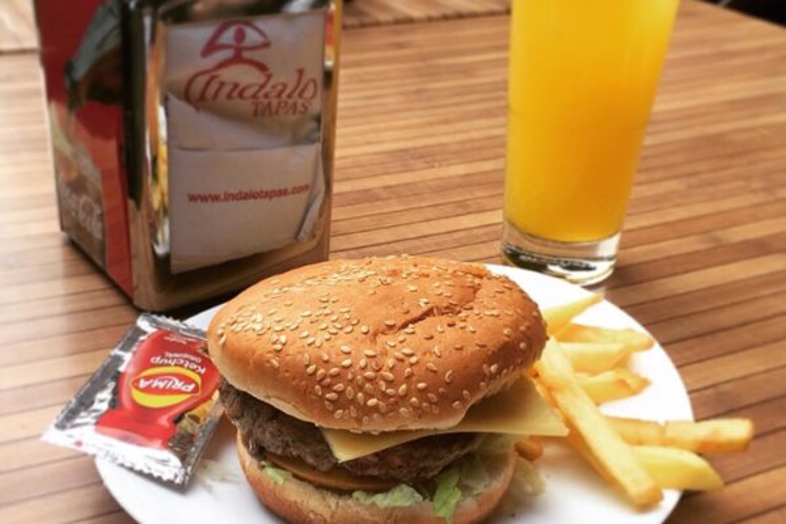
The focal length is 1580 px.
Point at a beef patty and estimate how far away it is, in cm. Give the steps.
Location: (317, 449)
Edge pixels: (228, 415), (472, 449)
Size in the image = √((472 - 228)² + (449 - 415)²) = 246 px
True size ≈ 8.1 cm
Distance = focal length × true size / size in the image = 1580 × 8.1 / 246 = 52.0 cm
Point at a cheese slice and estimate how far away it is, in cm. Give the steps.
Location: (477, 419)
Edge pixels: (330, 446), (553, 409)
Size in the image = √((553 - 330)² + (446 - 409)²) = 226 px
True size ≈ 7.6 cm
Distance = focal length × true size / size in the image = 1580 × 7.6 / 226 = 53.1 cm
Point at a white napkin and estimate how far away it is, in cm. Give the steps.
Location: (243, 135)
Edge pixels: (227, 258), (258, 17)
Size in the image = √((258 - 227)² + (258 - 17)²) = 243 px
True size ≈ 9.4 cm
Distance = focal length × true size / size in the image = 1580 × 9.4 / 243 = 61.1 cm
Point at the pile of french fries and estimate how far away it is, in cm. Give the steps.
Location: (624, 439)
Edge pixels: (545, 318), (715, 489)
Size in the image = √((715 - 545)² + (489 - 318)²) = 241 px
True size ≈ 8.5 cm
Distance = focal length × true size / size in the image = 1580 × 8.5 / 241 = 55.7 cm
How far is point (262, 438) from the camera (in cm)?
52.7
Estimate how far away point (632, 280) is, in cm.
69.5
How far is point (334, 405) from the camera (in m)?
0.510
